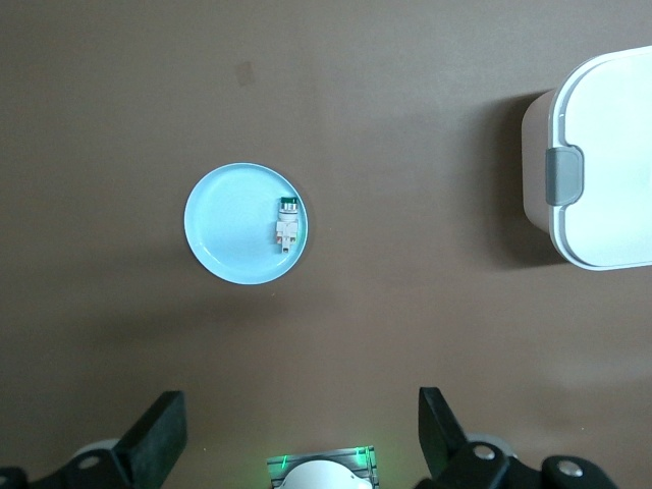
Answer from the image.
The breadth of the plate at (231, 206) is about 18.5 centimeters.
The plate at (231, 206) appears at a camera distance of 59.7 centimeters.
